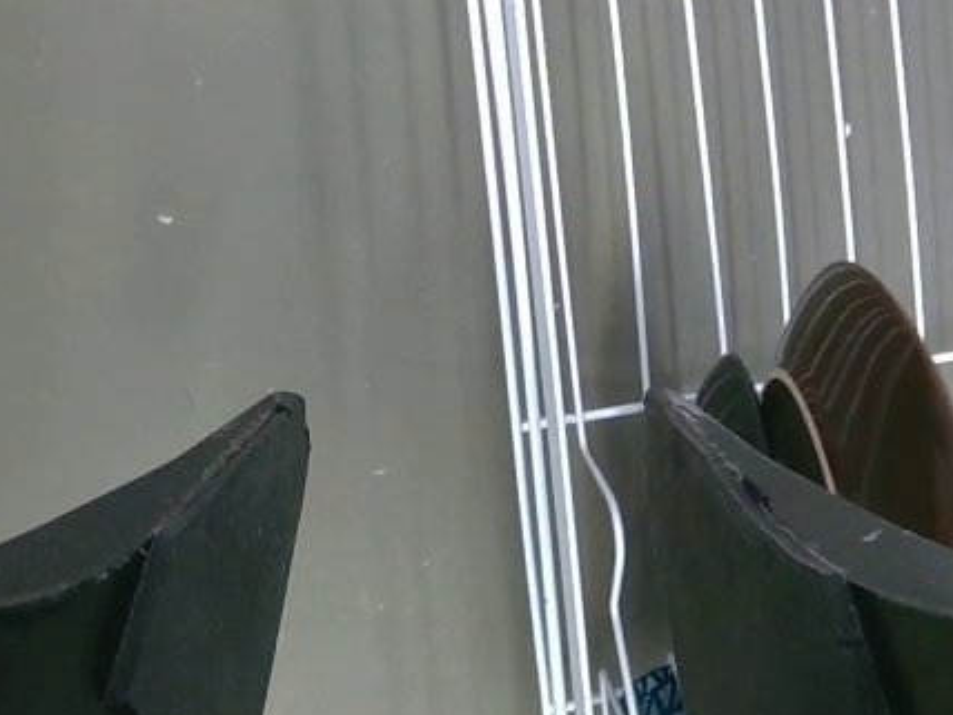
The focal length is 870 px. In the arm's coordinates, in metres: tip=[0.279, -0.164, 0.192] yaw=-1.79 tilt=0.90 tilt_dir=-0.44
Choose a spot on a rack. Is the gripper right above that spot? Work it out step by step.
Rack: at (718, 114)
Going straight down, the gripper lands at: (346, 350)
Gap right in the image ≈ 0.147 m
Gap up in the image ≈ 0.092 m
Image right, in the arm's axes = (cos(yaw), sin(yaw)) = (cos(-1.79), sin(-1.79)) = (-0.217, -0.976)
Image up, in the arm's axes = (-sin(yaw), cos(yaw)) = (0.976, -0.217)
Move = gap right × image right + gap up × image up = 0.147 × (-0.217, -0.976) + 0.092 × (0.976, -0.217) = (0.058, -0.163) m
New position = tip + move = (0.279, -0.164) + (0.058, -0.163) = (0.337, -0.327) m
Length of the move = √(0.058² + (-0.163)²) = 0.173 m
Lined up (within 0.02 m)? 0.173 ≥ 0.02, so no
